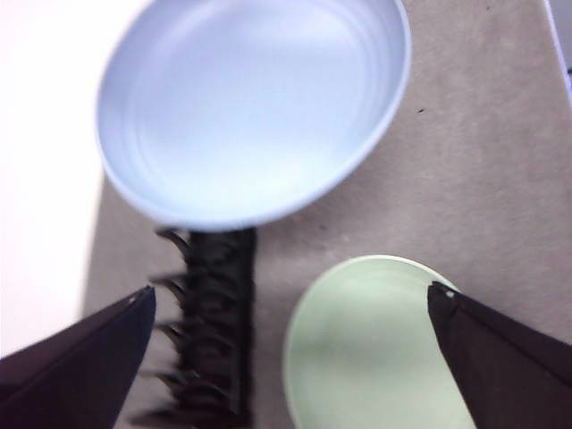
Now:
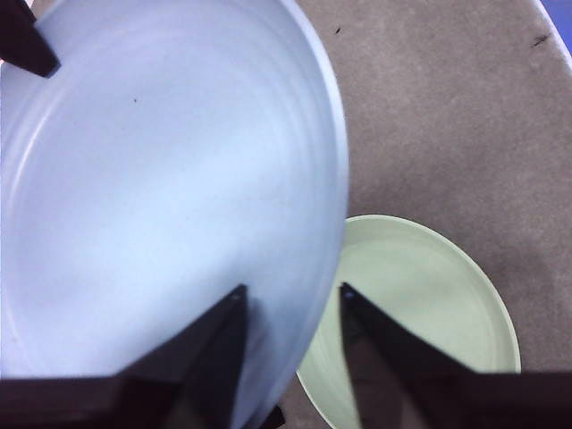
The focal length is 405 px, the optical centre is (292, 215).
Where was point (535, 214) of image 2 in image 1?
[539, 302]
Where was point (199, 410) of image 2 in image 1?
on the gripper
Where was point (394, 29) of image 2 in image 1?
[468, 124]
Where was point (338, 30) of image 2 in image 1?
[421, 111]
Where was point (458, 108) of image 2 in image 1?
[501, 200]
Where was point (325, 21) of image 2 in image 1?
[413, 100]
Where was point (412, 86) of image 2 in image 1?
[468, 171]
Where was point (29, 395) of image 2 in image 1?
on the gripper
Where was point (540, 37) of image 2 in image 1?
out of view
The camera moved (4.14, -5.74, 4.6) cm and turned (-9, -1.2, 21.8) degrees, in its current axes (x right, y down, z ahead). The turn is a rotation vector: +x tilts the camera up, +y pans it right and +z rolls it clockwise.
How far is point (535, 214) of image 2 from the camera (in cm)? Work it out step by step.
Match in image 1: (539, 302)
Lens distortion: small
Without the rotation = (539, 302) rotated by (9, 1.2, -21.8) degrees = (553, 140)
Shift in y = 140 - 214 = -74 px
Pixels from centre = 140 - 215 = -75 px
Depth = (focal length · move down - pixels from centre · move ahead) / shift = (405 · (-5.74) - (-75) · 4.6) / (-74) = (-2324.7 - (-345)) / (-74) = -1979.7 / (-74) = 26.8 cm
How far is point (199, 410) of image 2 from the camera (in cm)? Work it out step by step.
Match in image 1: it moves with the camera, so can't triangulate
Estimated depth ≈ 8.6 cm
